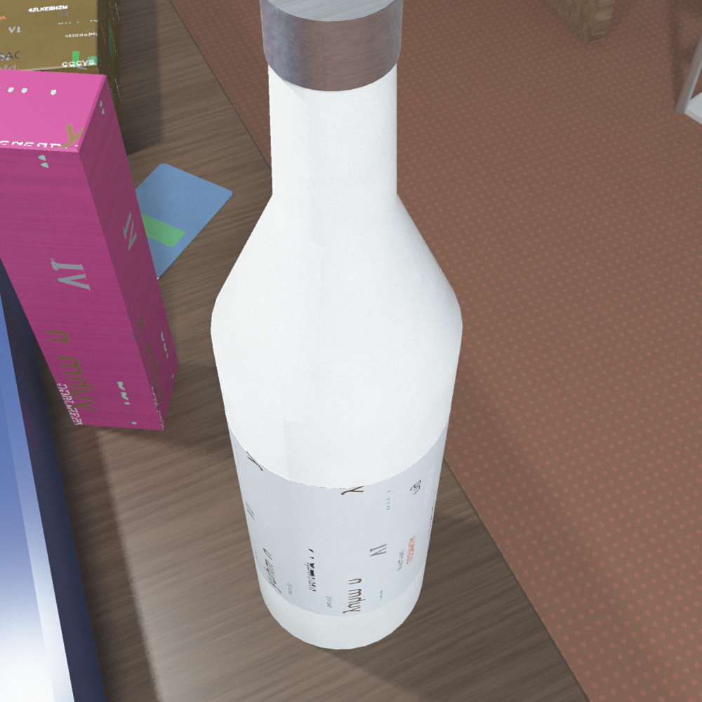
> What's the 3D distance the spot at pixel column 2, row 274 to the box near column 82, row 249? Use cm.
11.4 cm
> depth from camera for the box near column 82, row 249
Use cm.
37.2 cm
> The bottle near column 336, row 338 — depth? Use cm.
25.2 cm
